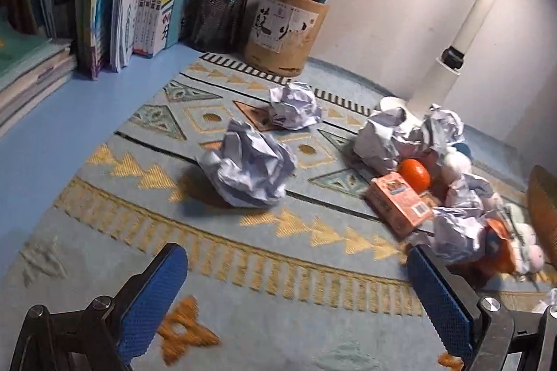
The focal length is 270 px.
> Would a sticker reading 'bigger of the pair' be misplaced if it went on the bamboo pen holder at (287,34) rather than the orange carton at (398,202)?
no
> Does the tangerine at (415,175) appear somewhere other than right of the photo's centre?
no
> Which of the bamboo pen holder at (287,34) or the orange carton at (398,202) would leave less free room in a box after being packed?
the bamboo pen holder
